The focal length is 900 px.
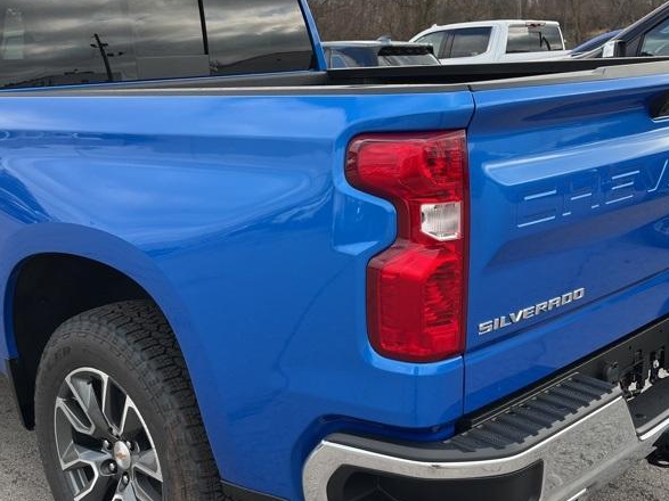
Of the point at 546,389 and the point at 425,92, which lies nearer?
the point at 425,92

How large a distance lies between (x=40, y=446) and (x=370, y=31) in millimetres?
39037

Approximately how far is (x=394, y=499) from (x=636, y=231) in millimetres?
940

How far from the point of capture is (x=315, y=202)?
73.8 inches

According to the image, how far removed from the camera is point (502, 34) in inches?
597

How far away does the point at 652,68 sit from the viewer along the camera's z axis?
2.54m

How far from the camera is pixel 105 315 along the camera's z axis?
2.49 metres

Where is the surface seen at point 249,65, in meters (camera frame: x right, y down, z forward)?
(-0.37, -0.80, 3.92)

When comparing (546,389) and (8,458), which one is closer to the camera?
(546,389)

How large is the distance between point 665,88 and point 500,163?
0.69m

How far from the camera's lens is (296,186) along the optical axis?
1.91 m

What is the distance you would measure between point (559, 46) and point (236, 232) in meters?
15.6

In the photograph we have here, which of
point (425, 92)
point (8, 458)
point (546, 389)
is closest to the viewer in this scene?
point (425, 92)

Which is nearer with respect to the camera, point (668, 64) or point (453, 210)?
point (453, 210)

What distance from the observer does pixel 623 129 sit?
2237mm

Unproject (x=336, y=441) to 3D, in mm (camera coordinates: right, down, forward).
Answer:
(4, 411, 1938)

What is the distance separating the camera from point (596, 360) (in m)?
2.34

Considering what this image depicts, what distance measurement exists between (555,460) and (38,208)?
1.54m

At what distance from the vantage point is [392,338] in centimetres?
184

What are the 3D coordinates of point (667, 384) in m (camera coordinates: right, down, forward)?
(0.95, 0.38, 2.64)

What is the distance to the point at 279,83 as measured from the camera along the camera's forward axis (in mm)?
3829

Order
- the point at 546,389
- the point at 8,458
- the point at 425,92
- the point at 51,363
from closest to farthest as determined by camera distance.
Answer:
the point at 425,92, the point at 546,389, the point at 51,363, the point at 8,458

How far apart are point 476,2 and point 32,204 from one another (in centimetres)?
4528
